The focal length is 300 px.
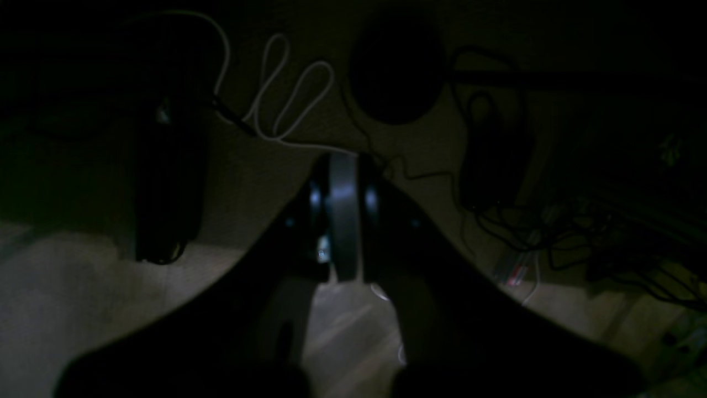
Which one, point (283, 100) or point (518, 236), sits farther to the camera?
point (518, 236)

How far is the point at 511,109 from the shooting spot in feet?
1.91

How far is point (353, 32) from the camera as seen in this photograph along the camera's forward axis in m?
0.47

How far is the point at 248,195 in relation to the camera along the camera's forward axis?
1.627ft

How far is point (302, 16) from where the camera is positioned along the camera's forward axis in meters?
0.44

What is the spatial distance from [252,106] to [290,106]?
5.7 centimetres

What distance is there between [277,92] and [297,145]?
0.09m

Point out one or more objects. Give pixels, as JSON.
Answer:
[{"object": "loose white cable", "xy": [258, 101]}]

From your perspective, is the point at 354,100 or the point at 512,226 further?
the point at 512,226

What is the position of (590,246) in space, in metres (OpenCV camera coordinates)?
(0.584, 0.117, 0.743)

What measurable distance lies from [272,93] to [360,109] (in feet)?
0.47

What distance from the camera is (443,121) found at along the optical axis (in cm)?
55.8

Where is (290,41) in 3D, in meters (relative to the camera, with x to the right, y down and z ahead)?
(-0.095, -0.234, 0.449)

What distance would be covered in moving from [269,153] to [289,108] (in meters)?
0.08

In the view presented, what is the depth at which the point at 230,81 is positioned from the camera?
17.48 inches

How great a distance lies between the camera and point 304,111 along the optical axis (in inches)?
18.99

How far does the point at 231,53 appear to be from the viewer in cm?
43.3
